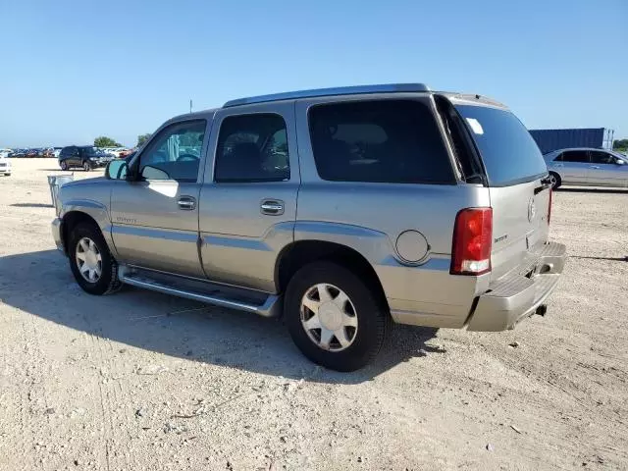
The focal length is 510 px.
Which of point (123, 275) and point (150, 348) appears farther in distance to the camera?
point (123, 275)

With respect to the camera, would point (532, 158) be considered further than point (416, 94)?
Yes

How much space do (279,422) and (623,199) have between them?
1569 cm

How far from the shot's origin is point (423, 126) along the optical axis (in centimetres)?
328

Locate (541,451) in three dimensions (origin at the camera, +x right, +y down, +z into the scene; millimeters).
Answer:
(1253, 1194, 2797)

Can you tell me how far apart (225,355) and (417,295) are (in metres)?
1.67

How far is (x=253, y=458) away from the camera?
2746 millimetres

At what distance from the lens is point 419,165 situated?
3.27 metres

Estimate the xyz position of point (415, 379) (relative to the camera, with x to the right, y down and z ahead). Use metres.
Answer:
(0.73, 1.03, 3.63)

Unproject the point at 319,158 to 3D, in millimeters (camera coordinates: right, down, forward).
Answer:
(40, -564, 3715)

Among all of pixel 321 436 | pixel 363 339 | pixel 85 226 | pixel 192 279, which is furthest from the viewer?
pixel 85 226

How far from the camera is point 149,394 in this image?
3.42m

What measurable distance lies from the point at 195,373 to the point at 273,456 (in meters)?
1.18

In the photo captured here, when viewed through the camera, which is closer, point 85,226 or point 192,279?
point 192,279

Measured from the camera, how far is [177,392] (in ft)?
11.3

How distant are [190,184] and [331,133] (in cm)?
145

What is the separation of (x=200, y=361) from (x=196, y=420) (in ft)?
2.81

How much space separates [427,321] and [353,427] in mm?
841

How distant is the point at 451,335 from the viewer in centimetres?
443

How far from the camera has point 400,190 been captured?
3.27 m

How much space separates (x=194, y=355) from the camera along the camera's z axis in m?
4.04

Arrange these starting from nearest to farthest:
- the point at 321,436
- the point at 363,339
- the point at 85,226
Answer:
the point at 321,436, the point at 363,339, the point at 85,226

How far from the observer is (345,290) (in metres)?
3.55
